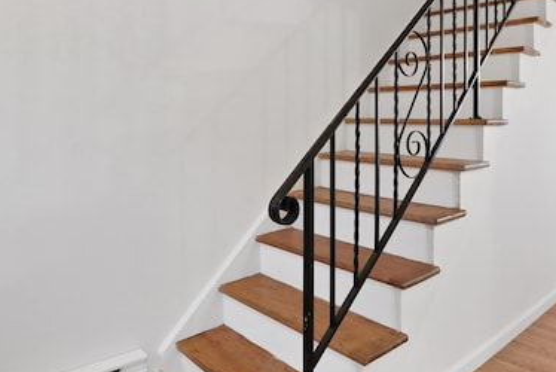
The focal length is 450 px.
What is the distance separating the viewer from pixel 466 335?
220 cm

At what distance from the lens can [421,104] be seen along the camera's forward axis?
2.73m

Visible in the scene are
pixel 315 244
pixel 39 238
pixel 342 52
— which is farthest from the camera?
pixel 342 52

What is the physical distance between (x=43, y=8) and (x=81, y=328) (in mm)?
1328

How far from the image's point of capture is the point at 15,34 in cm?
174

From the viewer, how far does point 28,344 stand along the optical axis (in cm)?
193

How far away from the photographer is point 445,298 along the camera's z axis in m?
2.04

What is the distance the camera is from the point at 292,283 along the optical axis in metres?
2.35

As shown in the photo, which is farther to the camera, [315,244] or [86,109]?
[315,244]

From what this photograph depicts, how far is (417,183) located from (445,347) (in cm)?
77

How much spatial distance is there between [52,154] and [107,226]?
39cm

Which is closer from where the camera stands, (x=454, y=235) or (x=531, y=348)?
(x=454, y=235)

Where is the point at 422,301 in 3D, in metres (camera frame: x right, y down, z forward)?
(0.61, 0.47, 1.92)

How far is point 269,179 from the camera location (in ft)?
8.38

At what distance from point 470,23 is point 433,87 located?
0.81 meters

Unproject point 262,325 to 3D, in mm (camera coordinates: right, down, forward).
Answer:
(-64, 622, 2148)

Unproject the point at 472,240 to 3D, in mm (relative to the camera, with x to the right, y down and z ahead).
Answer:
(942, 256, 2160)

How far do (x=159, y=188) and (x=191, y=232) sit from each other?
0.94ft

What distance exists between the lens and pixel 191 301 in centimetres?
234

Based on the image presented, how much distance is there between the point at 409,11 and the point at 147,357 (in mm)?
2736

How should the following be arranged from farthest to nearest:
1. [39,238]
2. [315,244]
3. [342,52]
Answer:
[342,52] → [315,244] → [39,238]

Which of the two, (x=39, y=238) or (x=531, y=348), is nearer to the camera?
(x=39, y=238)

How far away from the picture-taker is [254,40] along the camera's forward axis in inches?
92.1
